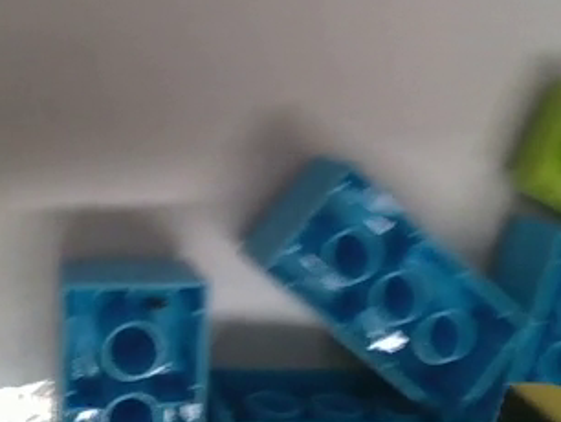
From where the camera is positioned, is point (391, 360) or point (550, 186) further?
point (550, 186)

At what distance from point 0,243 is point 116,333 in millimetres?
36

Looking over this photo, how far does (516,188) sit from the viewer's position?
0.204 meters

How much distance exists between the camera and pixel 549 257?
18.6 cm

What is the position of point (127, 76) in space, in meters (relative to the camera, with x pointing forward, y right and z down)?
(0.165, -0.036, -0.032)

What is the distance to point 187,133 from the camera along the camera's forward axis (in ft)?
0.565

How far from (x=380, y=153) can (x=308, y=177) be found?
0.076 ft

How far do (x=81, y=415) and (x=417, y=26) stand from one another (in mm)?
125

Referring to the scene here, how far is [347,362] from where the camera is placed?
0.196 metres

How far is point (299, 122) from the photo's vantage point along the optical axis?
18.1cm

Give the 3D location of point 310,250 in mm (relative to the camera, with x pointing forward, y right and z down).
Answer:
(165, 6, 9)

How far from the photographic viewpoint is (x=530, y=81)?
20.0 cm

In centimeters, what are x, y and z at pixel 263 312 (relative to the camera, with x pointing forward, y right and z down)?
(18.7, -0.5, 2.6)

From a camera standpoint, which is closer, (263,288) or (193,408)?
(193,408)

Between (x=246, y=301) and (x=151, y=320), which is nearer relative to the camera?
(x=151, y=320)

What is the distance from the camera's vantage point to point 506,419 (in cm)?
9.7

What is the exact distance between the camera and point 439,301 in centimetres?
17.8

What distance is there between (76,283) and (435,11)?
11.3cm

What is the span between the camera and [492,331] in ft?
0.603

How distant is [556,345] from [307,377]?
62 millimetres

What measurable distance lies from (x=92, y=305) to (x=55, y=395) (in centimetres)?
3.3
